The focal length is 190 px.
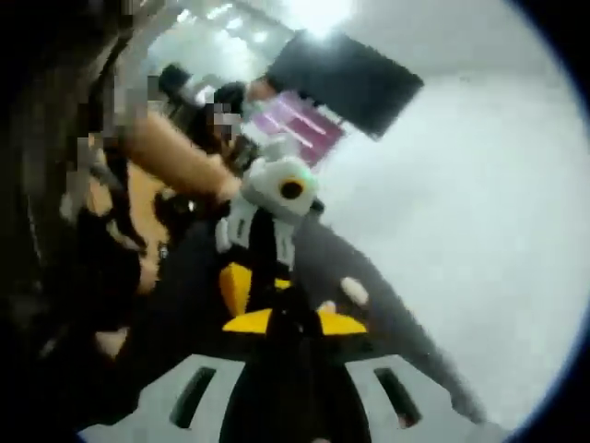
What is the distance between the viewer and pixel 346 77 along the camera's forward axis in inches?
23.41

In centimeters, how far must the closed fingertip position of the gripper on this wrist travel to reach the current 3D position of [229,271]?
7.3

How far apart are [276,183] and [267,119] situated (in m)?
0.702

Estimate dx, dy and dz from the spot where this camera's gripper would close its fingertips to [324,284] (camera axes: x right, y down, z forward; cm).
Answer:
(3.7, 4.9, 18.7)

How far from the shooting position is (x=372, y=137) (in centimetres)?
59.5

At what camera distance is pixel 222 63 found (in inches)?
72.08

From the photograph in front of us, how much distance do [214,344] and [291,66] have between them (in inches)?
37.90

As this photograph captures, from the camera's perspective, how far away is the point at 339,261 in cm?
49.2

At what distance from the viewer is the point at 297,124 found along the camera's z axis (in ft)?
2.403

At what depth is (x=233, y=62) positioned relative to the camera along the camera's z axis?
1.864 metres

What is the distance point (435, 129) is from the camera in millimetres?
816

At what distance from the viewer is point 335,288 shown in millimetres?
330

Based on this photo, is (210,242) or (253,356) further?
(210,242)

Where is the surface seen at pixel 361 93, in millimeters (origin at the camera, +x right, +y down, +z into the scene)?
(249, -485, 585)

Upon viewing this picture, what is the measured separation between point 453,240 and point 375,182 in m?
0.649

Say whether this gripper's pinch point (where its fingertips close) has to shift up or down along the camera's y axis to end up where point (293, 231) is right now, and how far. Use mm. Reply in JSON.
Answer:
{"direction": "up", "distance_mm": 45}

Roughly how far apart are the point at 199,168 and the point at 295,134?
58.6cm

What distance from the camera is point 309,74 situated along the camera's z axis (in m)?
0.649

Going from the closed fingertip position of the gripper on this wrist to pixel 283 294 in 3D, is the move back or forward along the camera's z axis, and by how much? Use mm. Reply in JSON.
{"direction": "forward", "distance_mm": 31}

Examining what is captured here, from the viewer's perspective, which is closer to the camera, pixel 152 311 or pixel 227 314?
pixel 152 311

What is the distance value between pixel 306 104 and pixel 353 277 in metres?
0.701

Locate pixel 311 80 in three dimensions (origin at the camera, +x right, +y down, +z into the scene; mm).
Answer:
(65, -591, 653)

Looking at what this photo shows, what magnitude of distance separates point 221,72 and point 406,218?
2.716m

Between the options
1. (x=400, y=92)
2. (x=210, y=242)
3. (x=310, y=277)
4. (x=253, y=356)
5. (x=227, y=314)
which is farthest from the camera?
(x=400, y=92)

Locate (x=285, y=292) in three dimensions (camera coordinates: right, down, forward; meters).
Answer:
(-0.009, 0.060, 0.163)

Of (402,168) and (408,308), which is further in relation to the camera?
(402,168)

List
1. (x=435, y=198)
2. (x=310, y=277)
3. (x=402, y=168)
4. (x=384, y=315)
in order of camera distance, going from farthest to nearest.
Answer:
(x=402, y=168) → (x=435, y=198) → (x=384, y=315) → (x=310, y=277)
